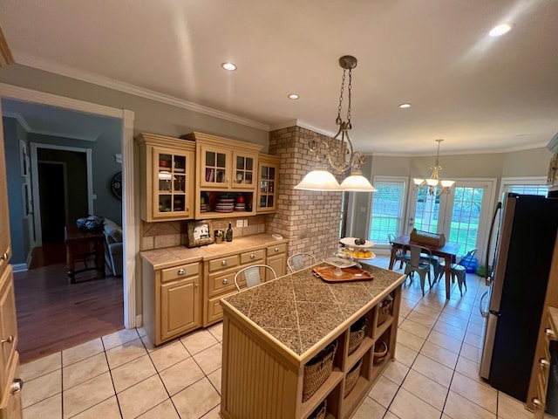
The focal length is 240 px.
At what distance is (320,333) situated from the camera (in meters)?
1.32

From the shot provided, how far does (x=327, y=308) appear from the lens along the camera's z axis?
1.60 m

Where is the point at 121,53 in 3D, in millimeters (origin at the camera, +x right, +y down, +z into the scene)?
(-1192, -1178, 1799)

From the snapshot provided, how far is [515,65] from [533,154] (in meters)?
3.74

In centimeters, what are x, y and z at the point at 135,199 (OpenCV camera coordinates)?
(-153, -11, 254)

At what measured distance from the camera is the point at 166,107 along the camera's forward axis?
2.67 metres

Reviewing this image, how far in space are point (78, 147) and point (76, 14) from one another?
225 inches

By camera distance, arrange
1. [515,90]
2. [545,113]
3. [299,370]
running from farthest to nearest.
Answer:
[545,113] → [515,90] → [299,370]

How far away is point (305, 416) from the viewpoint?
1.30 m

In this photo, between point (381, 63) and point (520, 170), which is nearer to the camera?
point (381, 63)

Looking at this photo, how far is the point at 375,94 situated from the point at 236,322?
7.81 ft

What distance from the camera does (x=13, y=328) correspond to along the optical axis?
116cm

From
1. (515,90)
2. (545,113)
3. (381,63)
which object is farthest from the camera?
(545,113)

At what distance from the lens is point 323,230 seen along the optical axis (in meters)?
4.04

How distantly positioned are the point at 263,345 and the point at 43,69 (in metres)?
2.78

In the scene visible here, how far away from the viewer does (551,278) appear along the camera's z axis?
1.80 m

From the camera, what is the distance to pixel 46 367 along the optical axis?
207cm

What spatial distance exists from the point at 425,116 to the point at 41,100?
155 inches

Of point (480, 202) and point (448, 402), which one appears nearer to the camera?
point (448, 402)

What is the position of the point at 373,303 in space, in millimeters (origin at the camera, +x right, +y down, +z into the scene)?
(692, 686, 1738)

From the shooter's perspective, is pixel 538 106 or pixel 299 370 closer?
pixel 299 370

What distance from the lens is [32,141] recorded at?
5.15m

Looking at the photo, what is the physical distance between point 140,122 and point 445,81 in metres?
2.91
